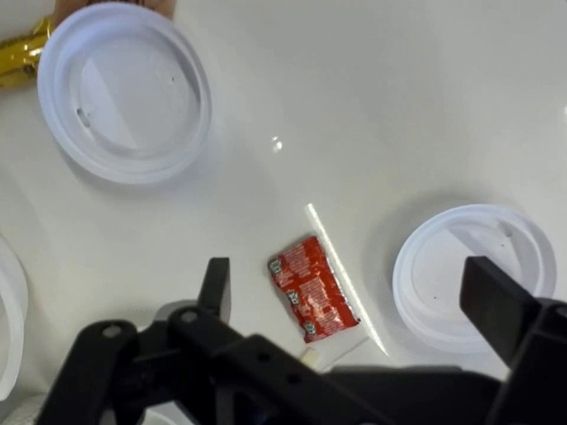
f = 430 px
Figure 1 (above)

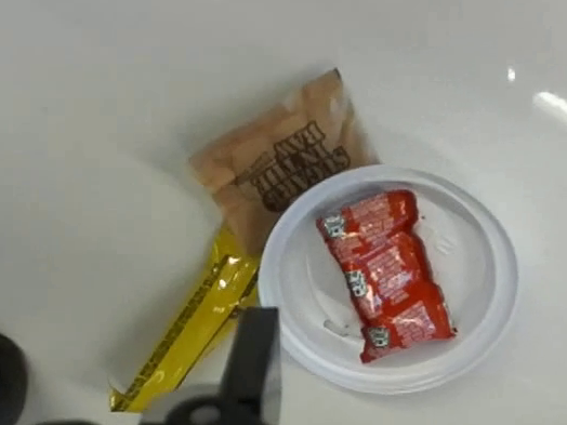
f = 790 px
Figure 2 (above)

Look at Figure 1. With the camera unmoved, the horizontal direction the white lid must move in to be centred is right.
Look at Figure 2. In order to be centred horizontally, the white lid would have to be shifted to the left.
